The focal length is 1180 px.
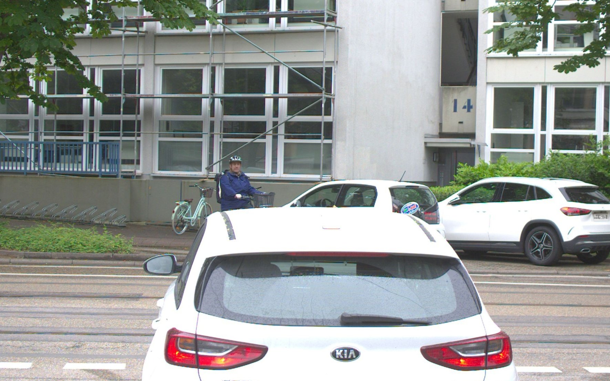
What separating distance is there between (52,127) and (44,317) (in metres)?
21.3

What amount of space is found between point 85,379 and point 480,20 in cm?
3559

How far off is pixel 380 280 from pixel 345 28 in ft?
80.0

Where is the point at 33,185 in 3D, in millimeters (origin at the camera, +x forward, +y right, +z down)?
(30933, -7126, -137)

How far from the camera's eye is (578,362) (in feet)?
33.3

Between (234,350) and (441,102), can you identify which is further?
(441,102)

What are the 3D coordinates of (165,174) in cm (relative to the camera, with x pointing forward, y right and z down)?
(3130, -370, -44)

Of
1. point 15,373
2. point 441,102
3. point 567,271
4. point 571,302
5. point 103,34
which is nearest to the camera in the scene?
point 15,373

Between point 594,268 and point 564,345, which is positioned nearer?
point 564,345

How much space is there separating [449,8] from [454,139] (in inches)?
166

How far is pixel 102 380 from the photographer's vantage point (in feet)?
29.3

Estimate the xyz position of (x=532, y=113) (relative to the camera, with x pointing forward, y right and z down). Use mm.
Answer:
(37683, 7255, -2436)

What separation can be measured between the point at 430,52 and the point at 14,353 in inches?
1014

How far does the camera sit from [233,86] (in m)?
30.5

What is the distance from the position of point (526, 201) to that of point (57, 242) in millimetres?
8471

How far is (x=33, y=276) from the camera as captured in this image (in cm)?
1649

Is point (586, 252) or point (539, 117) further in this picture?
point (539, 117)

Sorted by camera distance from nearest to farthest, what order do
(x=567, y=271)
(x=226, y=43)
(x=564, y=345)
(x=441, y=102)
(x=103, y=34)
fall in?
1. (x=564, y=345)
2. (x=567, y=271)
3. (x=103, y=34)
4. (x=226, y=43)
5. (x=441, y=102)

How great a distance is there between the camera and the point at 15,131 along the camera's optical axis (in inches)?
1345

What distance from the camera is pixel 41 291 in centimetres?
1457

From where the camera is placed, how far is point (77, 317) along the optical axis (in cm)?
1212

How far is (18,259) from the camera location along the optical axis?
19.2m

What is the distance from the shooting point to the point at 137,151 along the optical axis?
32056 millimetres
